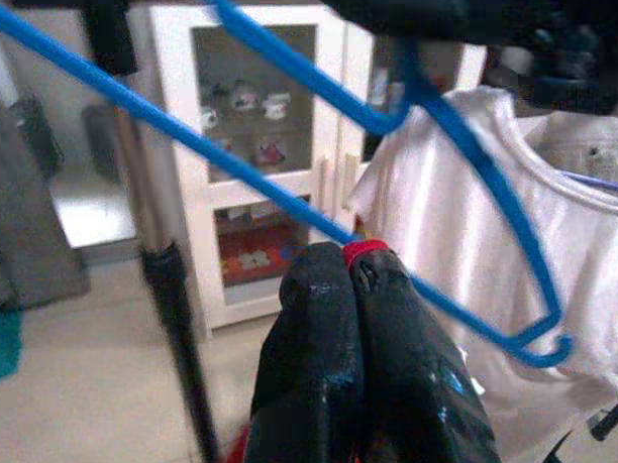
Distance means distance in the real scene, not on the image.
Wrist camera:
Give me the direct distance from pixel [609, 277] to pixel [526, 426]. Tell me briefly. About 9.8 inches apart.
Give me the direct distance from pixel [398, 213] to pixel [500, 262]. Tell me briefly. About 5.0 inches apart.
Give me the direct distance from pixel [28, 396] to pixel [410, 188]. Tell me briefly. About 38.6 inches apart.
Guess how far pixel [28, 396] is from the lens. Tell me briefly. Roughly 36.9 inches.
